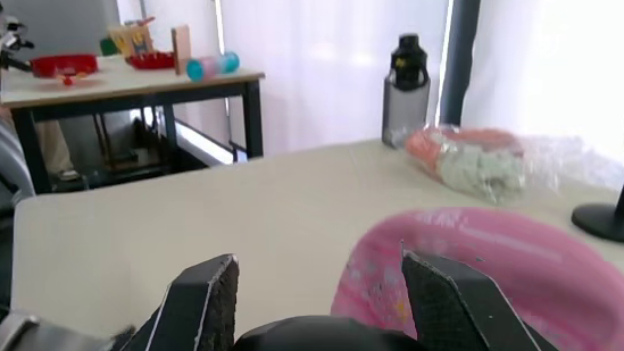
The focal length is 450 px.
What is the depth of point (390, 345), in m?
0.08
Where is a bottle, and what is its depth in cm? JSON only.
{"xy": [406, 81], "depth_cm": 84.6}
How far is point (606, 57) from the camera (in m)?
0.76
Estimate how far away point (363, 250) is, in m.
0.32
